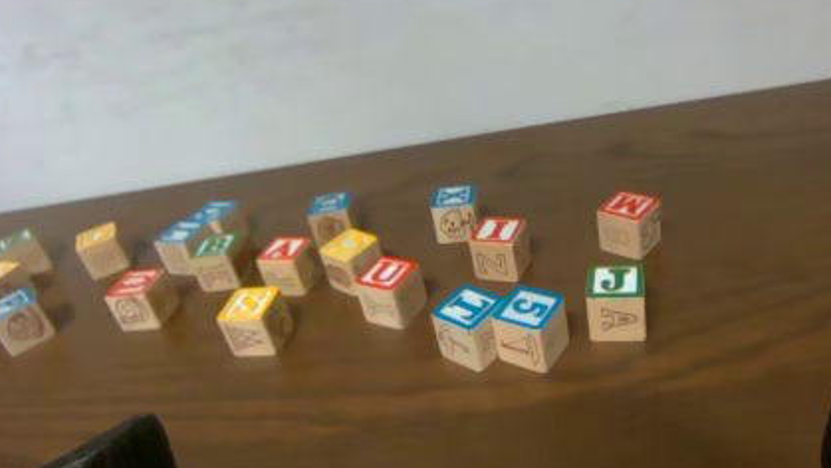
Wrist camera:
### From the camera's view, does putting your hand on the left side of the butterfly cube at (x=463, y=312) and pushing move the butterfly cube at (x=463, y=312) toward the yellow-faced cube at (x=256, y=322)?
No.

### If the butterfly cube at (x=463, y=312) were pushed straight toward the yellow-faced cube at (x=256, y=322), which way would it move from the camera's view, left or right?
Left.

